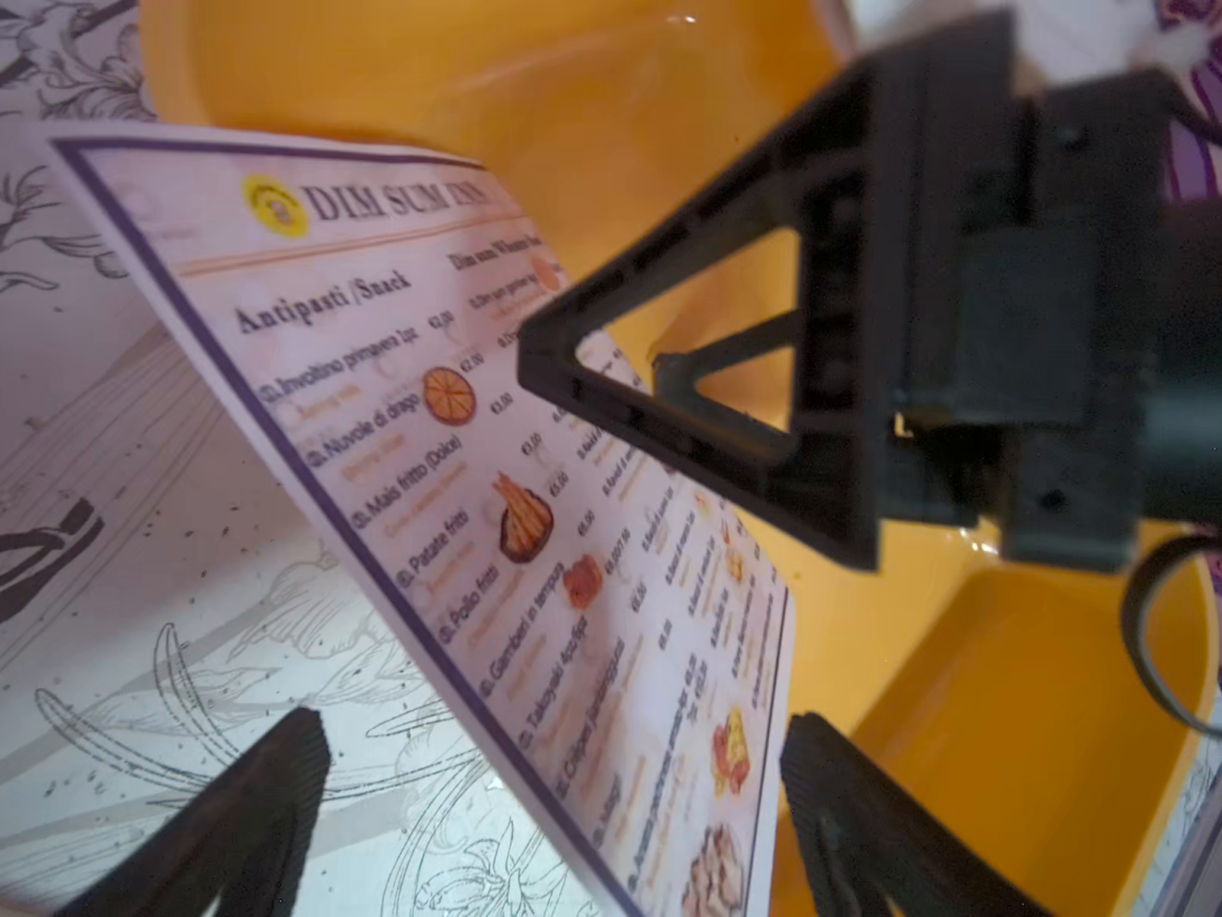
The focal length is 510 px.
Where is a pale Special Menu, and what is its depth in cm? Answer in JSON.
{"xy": [575, 587], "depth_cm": 11.5}
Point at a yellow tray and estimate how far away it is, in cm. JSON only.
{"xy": [961, 660], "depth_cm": 24.2}
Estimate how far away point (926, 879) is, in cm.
6.0
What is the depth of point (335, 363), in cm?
9.5
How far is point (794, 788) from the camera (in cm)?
9.2
